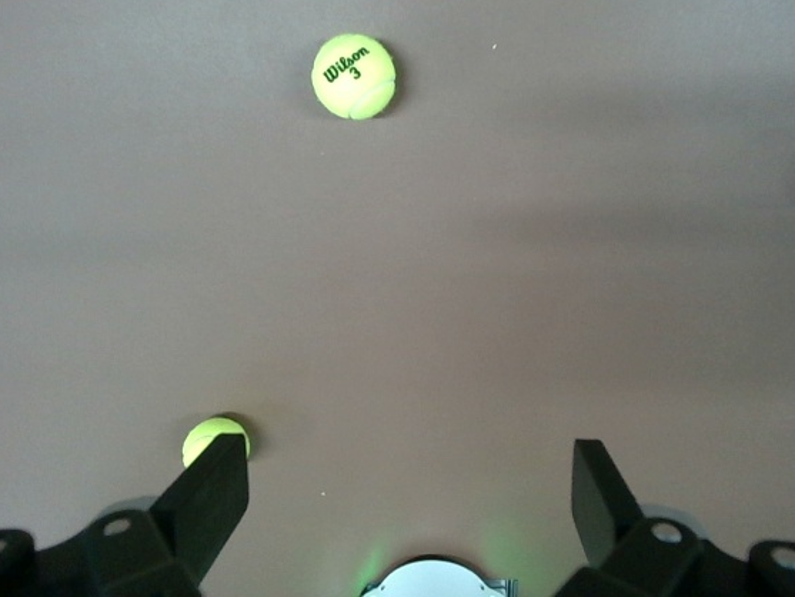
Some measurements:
**Question:** Along the line the hand is pointing, how far ahead of the fingertips does the ball at (353, 74) lie, in centimetres? Round it. Write numbers in words.
**Answer:** Twenty-nine centimetres

**Question:** You're looking through the wrist camera. How would you move to aim straight at the ball at (353, 74), in centimetres? Round it. Write numbers in words.
**Answer:** Left by six centimetres; up by eighteen centimetres

